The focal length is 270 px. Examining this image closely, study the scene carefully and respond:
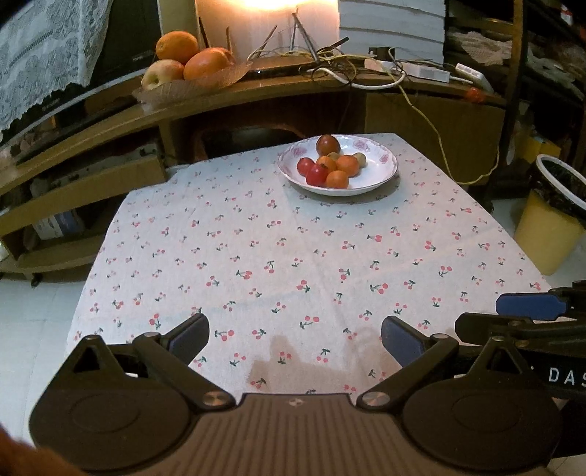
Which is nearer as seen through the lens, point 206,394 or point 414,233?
point 206,394

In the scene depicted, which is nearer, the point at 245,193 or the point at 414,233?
the point at 414,233

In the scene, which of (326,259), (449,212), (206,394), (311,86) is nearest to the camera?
(206,394)

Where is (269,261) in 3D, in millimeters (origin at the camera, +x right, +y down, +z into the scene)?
(-29, 9, 309)

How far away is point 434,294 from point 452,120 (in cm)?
51.4

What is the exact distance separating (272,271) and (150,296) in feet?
0.48

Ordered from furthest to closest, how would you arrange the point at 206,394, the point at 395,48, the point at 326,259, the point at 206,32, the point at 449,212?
the point at 206,32
the point at 395,48
the point at 449,212
the point at 326,259
the point at 206,394

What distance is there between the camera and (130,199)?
0.44 m

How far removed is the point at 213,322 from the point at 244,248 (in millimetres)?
106

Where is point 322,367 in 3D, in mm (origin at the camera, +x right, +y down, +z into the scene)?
(23, 96, 216)

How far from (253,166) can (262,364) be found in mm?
359

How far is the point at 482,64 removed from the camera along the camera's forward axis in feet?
1.70

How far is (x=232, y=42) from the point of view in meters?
0.64

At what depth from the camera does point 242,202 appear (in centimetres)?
39.5

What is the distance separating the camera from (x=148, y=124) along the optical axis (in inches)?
16.22

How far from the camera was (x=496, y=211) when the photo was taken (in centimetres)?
77.8

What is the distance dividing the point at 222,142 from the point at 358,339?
0.51m

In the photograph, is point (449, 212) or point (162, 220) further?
point (162, 220)

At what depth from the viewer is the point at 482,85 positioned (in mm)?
547

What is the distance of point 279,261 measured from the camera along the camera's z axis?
1.007 feet

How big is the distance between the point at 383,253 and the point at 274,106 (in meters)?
0.45

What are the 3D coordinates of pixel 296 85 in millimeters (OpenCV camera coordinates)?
(2, -312, 436)

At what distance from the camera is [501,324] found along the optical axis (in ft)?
0.37
